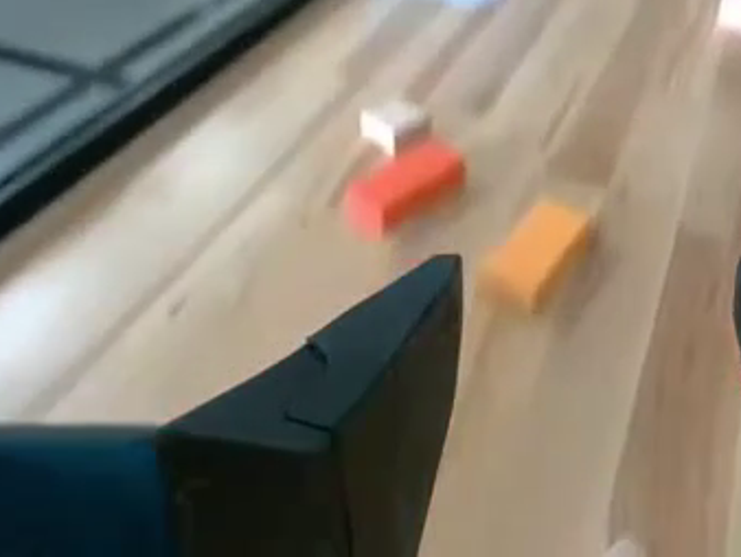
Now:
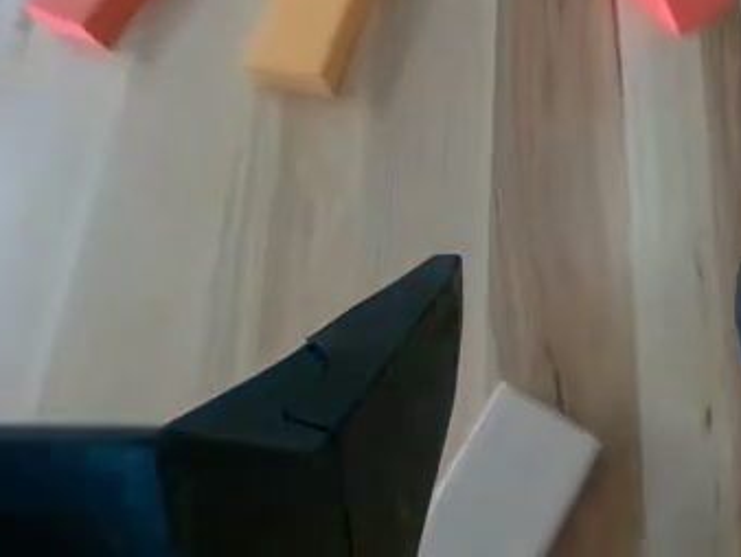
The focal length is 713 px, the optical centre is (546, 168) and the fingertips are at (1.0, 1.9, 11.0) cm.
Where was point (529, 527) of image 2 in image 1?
out of view
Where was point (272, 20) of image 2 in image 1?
[506, 250]
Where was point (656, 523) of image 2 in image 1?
out of view
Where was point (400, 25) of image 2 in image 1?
[591, 282]
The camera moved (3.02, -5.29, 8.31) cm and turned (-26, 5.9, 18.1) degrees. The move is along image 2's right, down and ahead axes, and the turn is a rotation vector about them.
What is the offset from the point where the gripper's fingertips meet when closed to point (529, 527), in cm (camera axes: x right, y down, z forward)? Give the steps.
In image 1: out of view, so can't triangulate
Estimated depth ≈ 19.1 cm
Right of the camera = (x - centre x) · depth / focal length = (529 - 546) · 19.1 / 713 = -0.5 cm
Down from the camera = (y - centre y) · depth / focal length = (527 - 168) · 19.1 / 713 = 9.6 cm
Offset = (right, down, depth) - fingertips = (-0.5, 9.6, 19.1) - (1.0, 1.9, 11.0) = (-1.5, 7.7, 8.1) cm
Between the fingers? no
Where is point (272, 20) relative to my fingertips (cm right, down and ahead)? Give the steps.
In image 1: (506, 250)
Lens distortion: small
Without the rotation = (506, 250) rotated by (26, -5.9, -18.1) degrees = (404, -57)
Parallax in x = 404 - 272 = 132 px
Pixels from centre = 404 - 546 = -142 px
Depth = (focal length · move right - pixels from centre · move ahead) / parallax = (713 · 3.02 - (-142) · 8.31) / 132 = (2153.26 - (-1180.02)) / 132 = 3333.28 / 132 = 25.3 cm
Right of the camera = (x - centre x) · depth / focal length = (272 - 546) · 25.3 / 713 = -9.7 cm
Down from the camera = (y - centre y) · depth / focal length = (20 - 168) · 25.3 / 713 = -5.3 cm
Offset = (right, down, depth) - fingertips = (-9.7, -5.3, 25.3) - (1.0, 1.9, 11.0) = (-10.7, -7.2, 14.3) cm
Between the fingers? no
